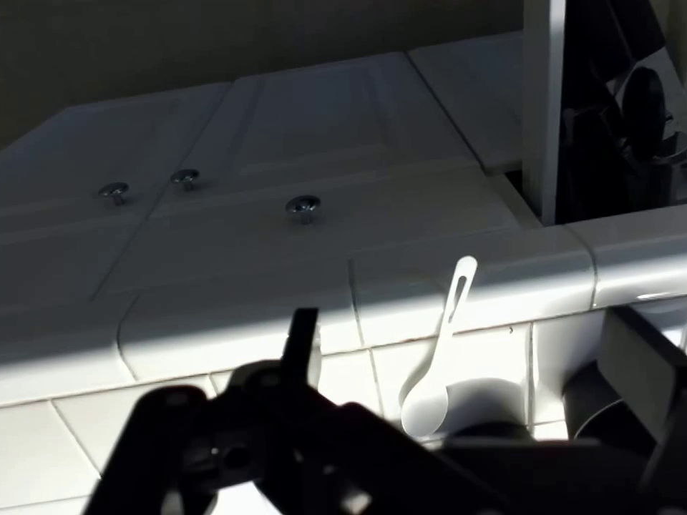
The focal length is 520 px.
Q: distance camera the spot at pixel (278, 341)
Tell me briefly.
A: About 346 millimeters from the camera.
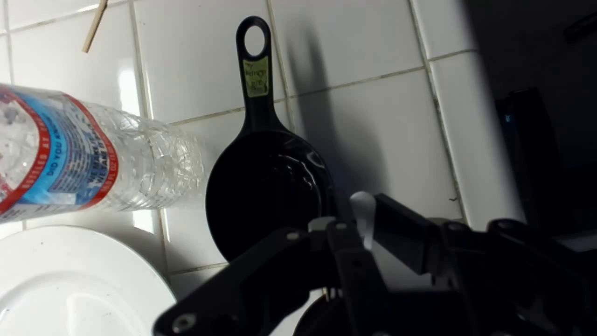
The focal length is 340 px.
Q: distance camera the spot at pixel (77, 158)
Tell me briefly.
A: About 136 millimeters from the camera.
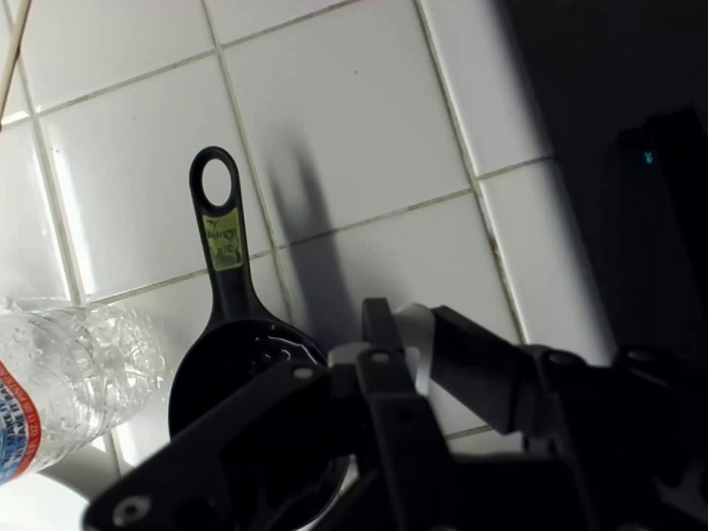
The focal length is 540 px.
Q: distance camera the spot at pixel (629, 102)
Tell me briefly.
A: About 1147 millimeters from the camera.
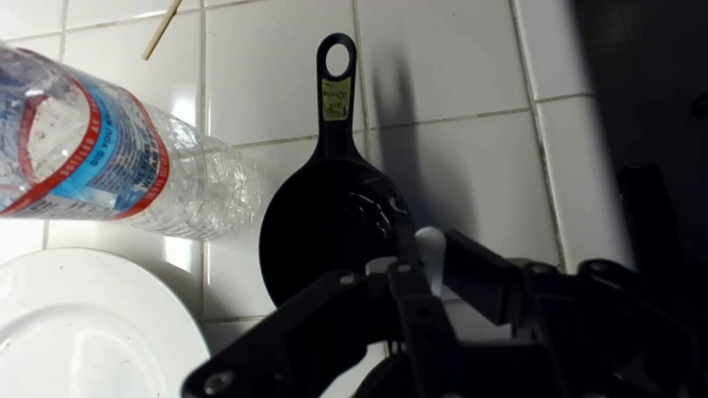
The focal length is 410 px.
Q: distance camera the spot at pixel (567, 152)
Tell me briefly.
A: About 243 millimeters from the camera.
